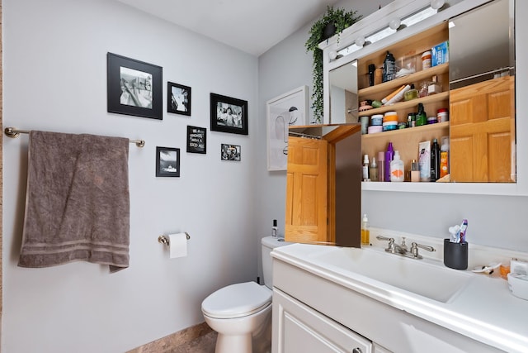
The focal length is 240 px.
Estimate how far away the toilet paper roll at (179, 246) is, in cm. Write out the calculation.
Edges: (177, 232), (177, 257)
True size ≈ 17.9 cm
Size in pixels = 257 - 232 = 25 px
Distance = focal length * true size / size in pixels = 240 * 17.9 / 25 = 171.8 cm
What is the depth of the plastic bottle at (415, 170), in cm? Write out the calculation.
Edges: (415, 159), (415, 181)
True size ≈ 10.7 cm
Size in pixels = 181 - 159 = 22 px
Distance = focal length * true size / size in pixels = 240 * 10.7 / 22 = 116.7 cm
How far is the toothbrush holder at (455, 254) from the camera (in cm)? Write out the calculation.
Edges: (455, 242), (455, 269)
True size ≈ 11.3 cm
Size in pixels = 269 - 242 = 27 px
Distance = focal length * true size / size in pixels = 240 * 11.3 / 27 = 100.4 cm
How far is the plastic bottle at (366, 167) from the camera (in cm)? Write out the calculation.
Edges: (365, 154), (366, 181)
True size ≈ 15.5 cm
Size in pixels = sqrt((366 - 365)^2 + (181 - 154)^2) = 27 px
Distance = focal length * true size / size in pixels = 240 * 15.5 / 27 = 137.8 cm
